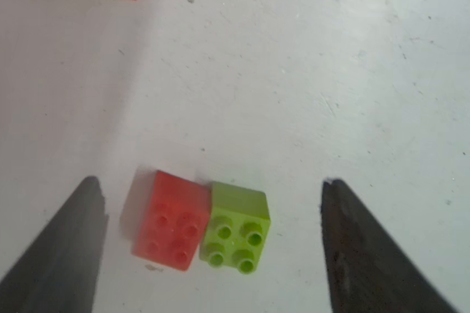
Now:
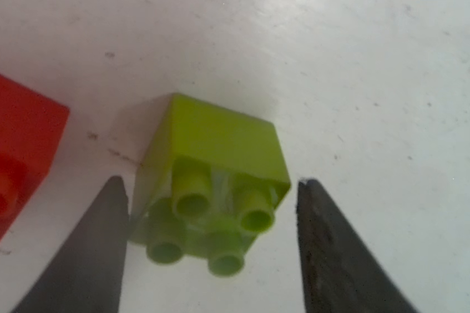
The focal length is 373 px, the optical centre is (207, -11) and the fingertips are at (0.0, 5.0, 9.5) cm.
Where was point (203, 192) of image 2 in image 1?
[228, 226]
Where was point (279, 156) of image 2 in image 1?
[266, 209]
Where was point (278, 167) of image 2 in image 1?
[265, 214]
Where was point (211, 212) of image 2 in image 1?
[233, 235]
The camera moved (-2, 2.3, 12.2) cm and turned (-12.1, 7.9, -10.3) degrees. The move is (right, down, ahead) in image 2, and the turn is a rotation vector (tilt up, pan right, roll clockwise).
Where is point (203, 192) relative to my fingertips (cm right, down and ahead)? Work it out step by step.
Same point in image 1: (228, 226)
Lens distortion: small, but non-square pixels can throw off triangulation
Depth by eye ≈ 8.1 cm
Right of the camera ≈ -0.1 cm
Down from the camera ≈ 4.1 cm
From the fingertips = (right, down, depth) − fingertips = (-0.1, 4.1, 8.1) − (0.0, 5.0, 9.5) = (-0.1, -0.9, -1.4) cm
Between the fingers? maybe
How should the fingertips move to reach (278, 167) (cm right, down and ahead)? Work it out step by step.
Same point in image 1: (265, 214)
Lens distortion: small, but non-square pixels can throw off triangulation
Depth by eye ≈ 9.3 cm
Right of the camera ≈ 1.8 cm
Down from the camera ≈ 4.1 cm
From the fingertips = (right, down, depth) − fingertips = (1.8, 4.1, 9.3) − (0.0, 5.0, 9.5) = (1.8, -0.9, -0.2) cm
Between the fingers? yes
